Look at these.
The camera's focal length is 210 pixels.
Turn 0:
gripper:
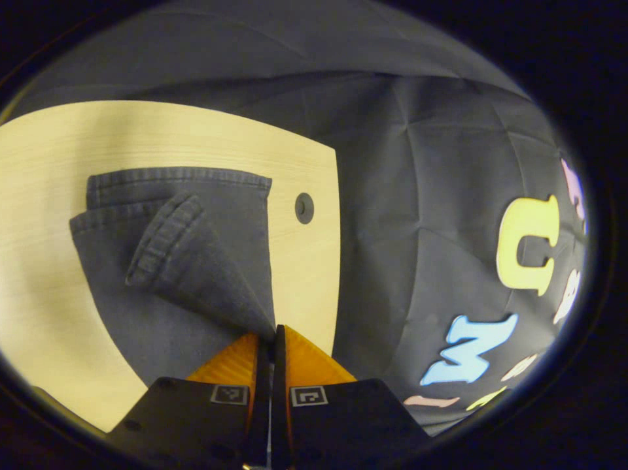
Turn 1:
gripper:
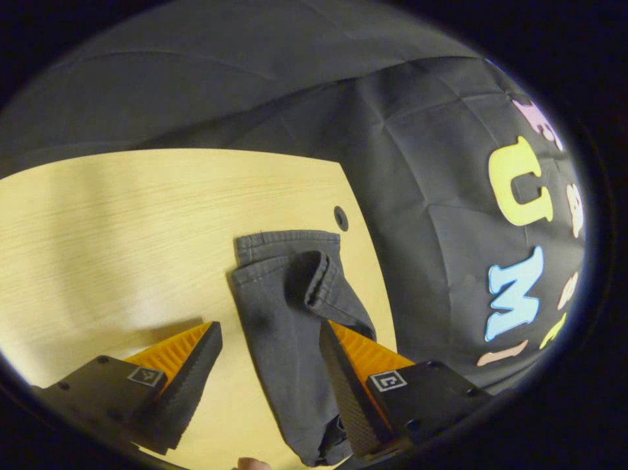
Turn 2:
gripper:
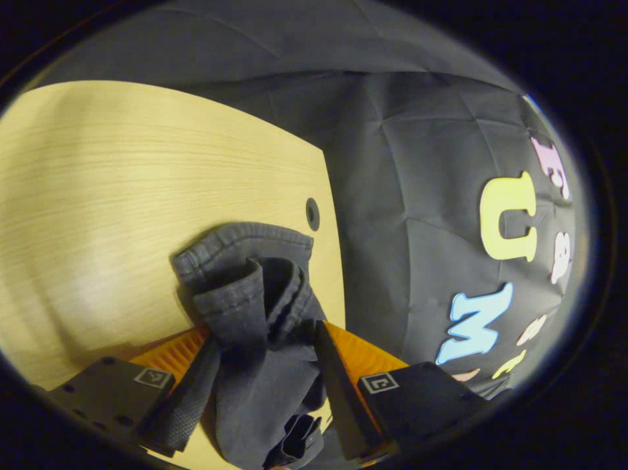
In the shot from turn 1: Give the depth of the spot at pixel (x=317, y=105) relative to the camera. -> 0.89 metres
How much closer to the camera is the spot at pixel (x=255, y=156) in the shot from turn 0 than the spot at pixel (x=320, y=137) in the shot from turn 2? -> 0.52 metres
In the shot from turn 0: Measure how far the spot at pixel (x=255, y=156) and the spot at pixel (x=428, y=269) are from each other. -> 0.65 metres
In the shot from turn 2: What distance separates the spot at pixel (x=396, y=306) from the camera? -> 0.70 metres
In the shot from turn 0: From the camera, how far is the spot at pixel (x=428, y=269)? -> 0.63 metres
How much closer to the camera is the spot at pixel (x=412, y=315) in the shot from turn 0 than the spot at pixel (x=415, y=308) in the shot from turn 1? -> 0.12 metres
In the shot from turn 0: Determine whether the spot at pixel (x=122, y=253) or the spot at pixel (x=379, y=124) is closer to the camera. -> the spot at pixel (x=122, y=253)
